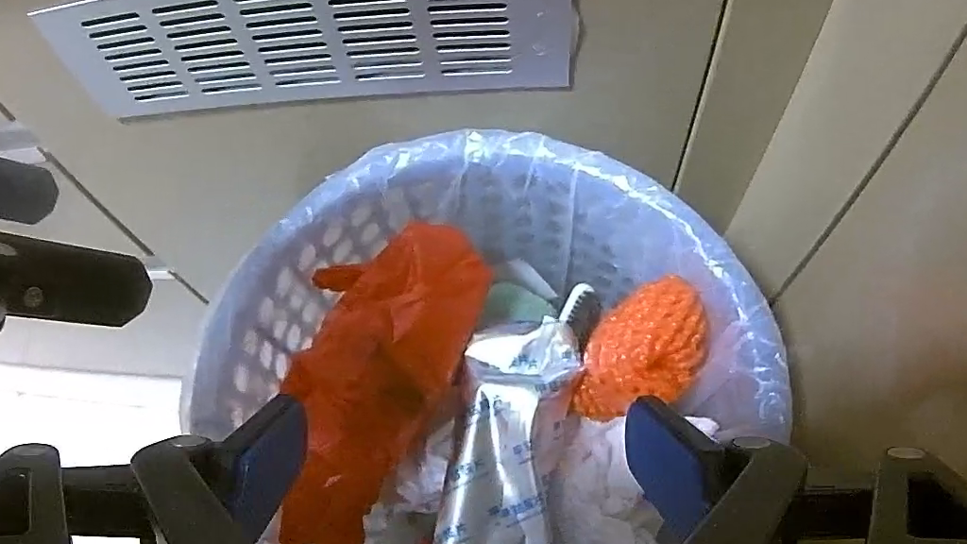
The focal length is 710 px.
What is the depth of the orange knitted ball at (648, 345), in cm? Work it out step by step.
True size ≈ 6.5 cm
Edges: (614, 419), (680, 278)
Size in the image = √((680 − 614)² + (419 − 278)²) = 156 px
Depth = focal length × true size / size in the image = 710 × 6.5 / 156 = 29.6 cm
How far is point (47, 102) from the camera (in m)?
0.310
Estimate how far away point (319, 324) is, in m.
0.330
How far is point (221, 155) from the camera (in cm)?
35.1
